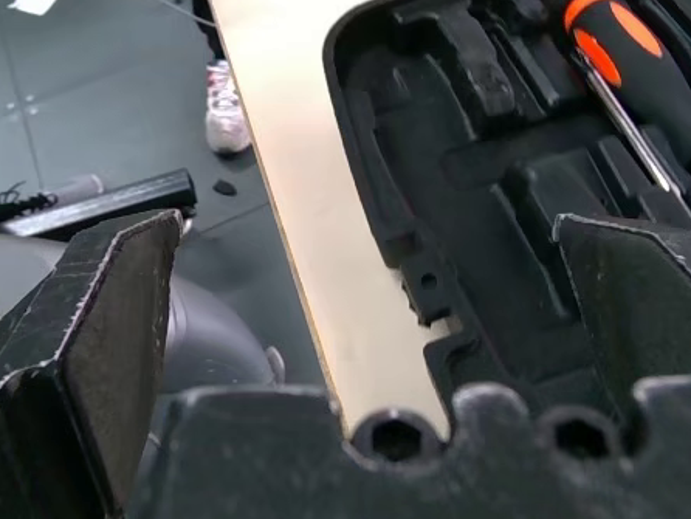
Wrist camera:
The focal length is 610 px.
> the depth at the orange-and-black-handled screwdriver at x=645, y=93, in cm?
~22.0 centimeters
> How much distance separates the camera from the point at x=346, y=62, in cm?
~23.8 centimeters
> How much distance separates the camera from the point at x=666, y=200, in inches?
~7.8 inches
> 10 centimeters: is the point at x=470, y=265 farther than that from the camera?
yes
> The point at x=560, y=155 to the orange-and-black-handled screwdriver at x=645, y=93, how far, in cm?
~4.1 centimeters
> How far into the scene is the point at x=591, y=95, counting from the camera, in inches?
~9.1 inches
